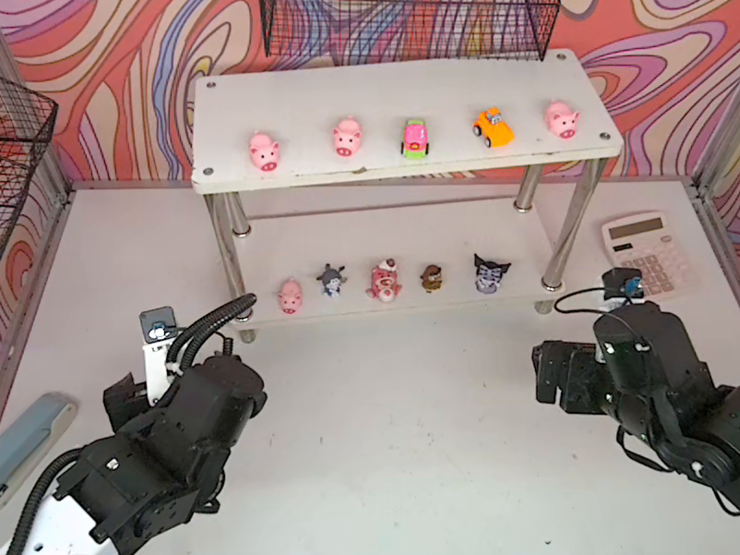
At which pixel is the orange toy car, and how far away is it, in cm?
(496, 134), 77.5 cm
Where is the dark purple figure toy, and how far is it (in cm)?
(489, 273), 96.2 cm
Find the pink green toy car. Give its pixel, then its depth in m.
(414, 145), 0.749 m
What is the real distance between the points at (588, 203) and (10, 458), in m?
0.794
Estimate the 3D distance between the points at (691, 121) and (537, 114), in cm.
52.1
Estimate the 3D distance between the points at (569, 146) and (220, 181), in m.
0.402
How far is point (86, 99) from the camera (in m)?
1.130
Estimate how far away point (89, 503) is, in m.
0.503
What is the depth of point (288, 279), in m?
0.998
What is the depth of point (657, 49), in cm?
106.6
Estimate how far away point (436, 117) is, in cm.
81.5
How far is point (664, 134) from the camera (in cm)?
120.1
